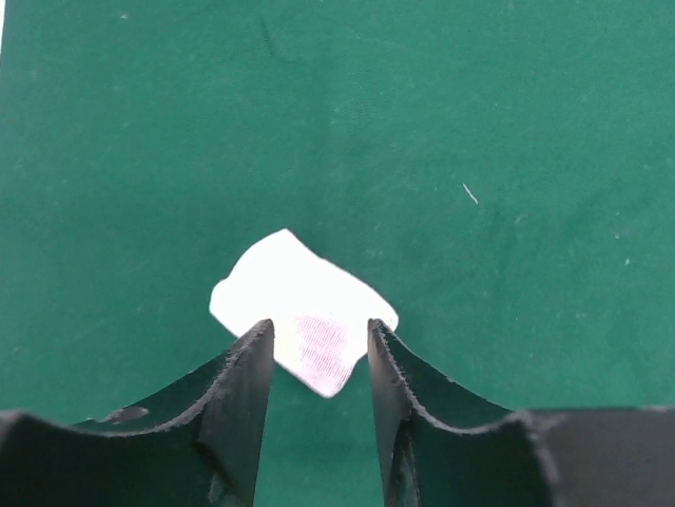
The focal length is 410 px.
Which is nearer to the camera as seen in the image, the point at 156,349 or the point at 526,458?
the point at 526,458

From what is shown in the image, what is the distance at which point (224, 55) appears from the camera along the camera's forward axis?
170 millimetres

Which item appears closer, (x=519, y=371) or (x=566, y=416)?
(x=566, y=416)

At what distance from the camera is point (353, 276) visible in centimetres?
17.5

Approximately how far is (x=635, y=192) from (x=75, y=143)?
240mm

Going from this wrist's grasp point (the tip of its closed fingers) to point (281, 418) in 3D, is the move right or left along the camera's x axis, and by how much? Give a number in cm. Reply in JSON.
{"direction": "left", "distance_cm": 1.9}

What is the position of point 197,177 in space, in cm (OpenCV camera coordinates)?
(-6.2, -3.3, 17.3)

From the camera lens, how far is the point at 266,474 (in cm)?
17.9

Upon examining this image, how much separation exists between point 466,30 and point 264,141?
9.7 cm

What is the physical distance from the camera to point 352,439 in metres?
0.179

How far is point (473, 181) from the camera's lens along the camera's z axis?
17.4 cm

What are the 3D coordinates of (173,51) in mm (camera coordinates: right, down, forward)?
(-71, -86, 170)

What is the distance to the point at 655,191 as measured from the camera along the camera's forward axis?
17.5 cm

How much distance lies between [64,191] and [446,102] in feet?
0.543

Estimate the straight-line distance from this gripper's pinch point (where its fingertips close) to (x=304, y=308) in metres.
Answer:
0.025

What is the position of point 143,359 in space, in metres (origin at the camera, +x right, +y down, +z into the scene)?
(-0.086, 0.044, 0.176)

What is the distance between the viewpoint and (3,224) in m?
0.172

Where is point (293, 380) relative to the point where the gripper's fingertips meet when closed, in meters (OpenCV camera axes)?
(-0.014, 0.029, 0.029)

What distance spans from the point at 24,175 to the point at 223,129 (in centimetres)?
8.6

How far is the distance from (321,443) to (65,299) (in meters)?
0.126

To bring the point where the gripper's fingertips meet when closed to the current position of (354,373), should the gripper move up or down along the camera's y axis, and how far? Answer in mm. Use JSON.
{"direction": "down", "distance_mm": 26}

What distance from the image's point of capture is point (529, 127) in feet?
0.568

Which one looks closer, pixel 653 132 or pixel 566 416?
pixel 566 416

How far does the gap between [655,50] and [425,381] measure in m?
0.182

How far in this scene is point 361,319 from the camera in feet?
0.569
